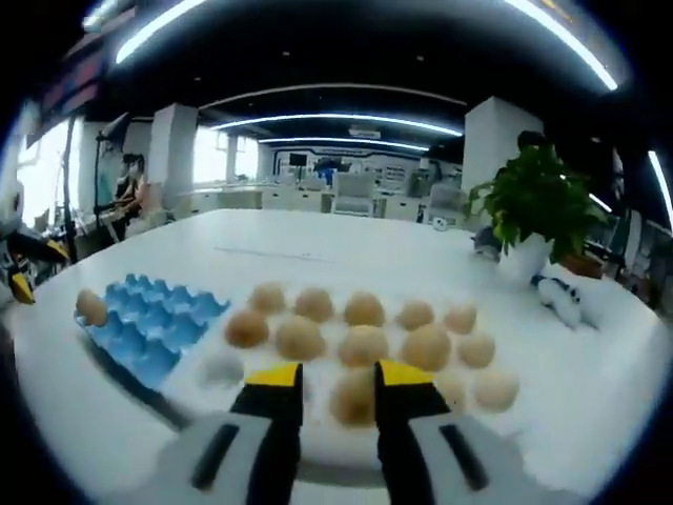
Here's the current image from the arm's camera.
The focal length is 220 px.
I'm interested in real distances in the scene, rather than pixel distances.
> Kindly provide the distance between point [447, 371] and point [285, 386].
0.131 metres
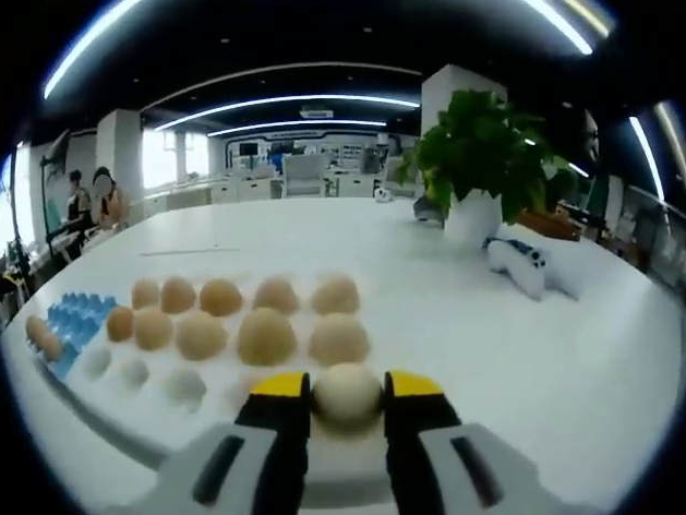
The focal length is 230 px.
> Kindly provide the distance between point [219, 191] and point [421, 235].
2.549 metres
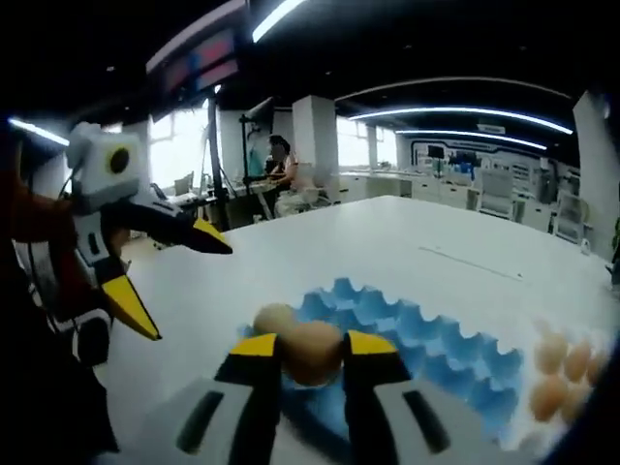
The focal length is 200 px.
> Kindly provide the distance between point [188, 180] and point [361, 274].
3.111 metres
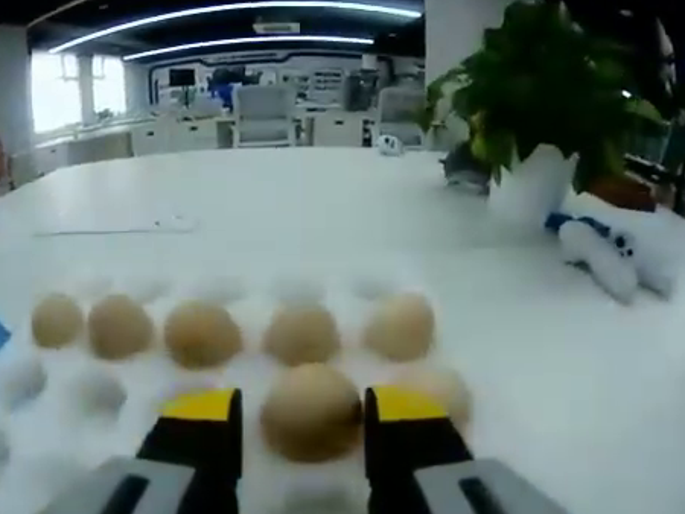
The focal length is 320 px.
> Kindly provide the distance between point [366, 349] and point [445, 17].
3.582 metres
